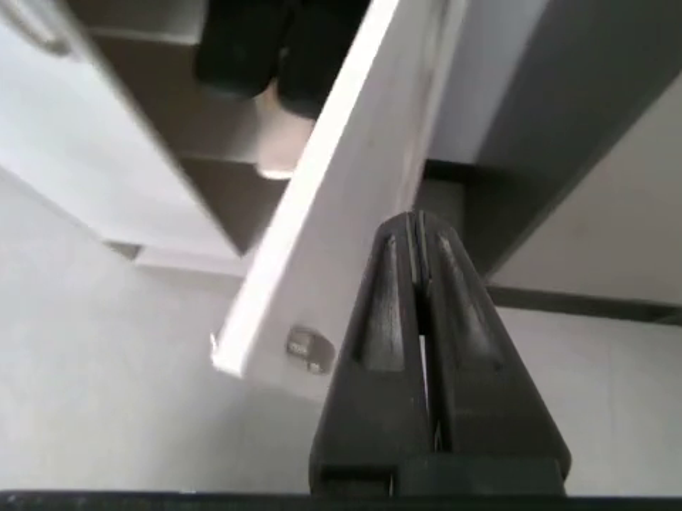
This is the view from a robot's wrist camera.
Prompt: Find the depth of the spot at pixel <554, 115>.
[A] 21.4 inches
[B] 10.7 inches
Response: [A] 21.4 inches

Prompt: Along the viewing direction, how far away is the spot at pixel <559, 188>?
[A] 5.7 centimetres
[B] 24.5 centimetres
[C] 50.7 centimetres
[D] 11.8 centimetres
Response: [C] 50.7 centimetres

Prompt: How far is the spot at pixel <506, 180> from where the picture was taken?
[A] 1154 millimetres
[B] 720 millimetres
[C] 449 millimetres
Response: [B] 720 millimetres

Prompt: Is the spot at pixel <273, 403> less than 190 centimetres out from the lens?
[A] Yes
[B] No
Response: [A] Yes

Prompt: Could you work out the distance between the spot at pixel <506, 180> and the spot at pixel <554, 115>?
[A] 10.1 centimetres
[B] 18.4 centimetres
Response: [B] 18.4 centimetres

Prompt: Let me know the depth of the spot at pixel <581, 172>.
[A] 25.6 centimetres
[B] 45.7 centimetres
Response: [B] 45.7 centimetres

